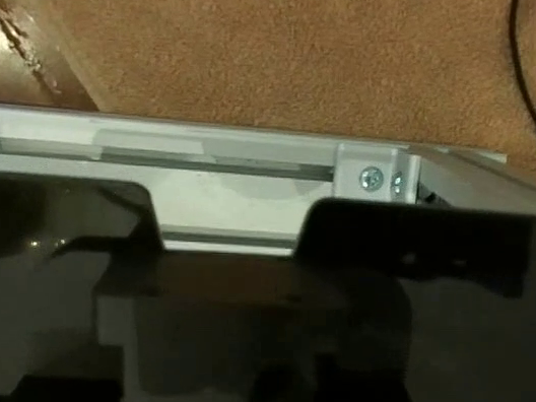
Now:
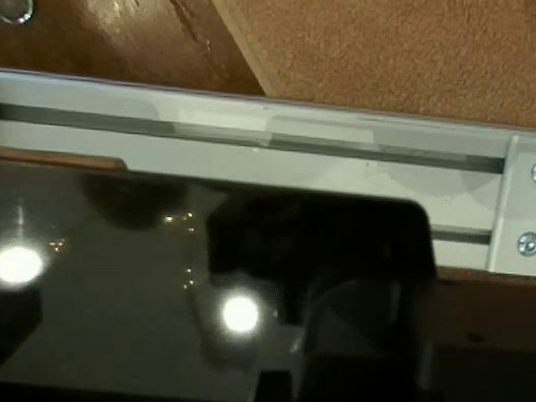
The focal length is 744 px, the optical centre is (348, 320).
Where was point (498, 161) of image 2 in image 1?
[329, 169]
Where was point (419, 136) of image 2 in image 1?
[249, 147]
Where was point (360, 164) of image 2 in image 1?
[193, 175]
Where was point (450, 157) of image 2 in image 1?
[281, 167]
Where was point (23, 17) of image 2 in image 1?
out of view
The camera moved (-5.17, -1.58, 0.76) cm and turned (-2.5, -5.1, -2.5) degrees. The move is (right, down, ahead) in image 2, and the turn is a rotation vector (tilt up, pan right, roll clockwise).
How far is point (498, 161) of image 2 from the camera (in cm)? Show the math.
Match in image 1: (329, 169)
Lens distortion: small
With the camera's turn undone = (329, 169) rotated by (2.5, 5.1, 2.5) degrees = (403, 135)
Shift in x = 403 − 498 = -95 px
Pixels from centre = 403 − 348 = 55 px
Depth = (focal length × move right − pixels from centre × move ahead) ÷ shift = (744 × (-5.17) − 55 × 0.76) ÷ (-95) = (-3846.48 − 41.8) ÷ (-95) = -3888.28 ÷ (-95) = 40.9 cm
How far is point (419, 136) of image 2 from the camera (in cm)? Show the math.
Match in image 1: (249, 147)
Lens distortion: small
With the camera's turn undone = (249, 147) rotated by (2.5, 5.1, 2.5) degrees = (323, 111)
Shift in x = 323 − 419 = -96 px
Pixels from centre = 323 − 348 = -25 px
Depth = (focal length × move right − pixels from centre × move ahead) ÷ shift = (744 × (-5.17) − (-25) × 0.76) ÷ (-96) = (-3846.48 − (-19)) ÷ (-96) = -3827.48 ÷ (-96) = 39.9 cm
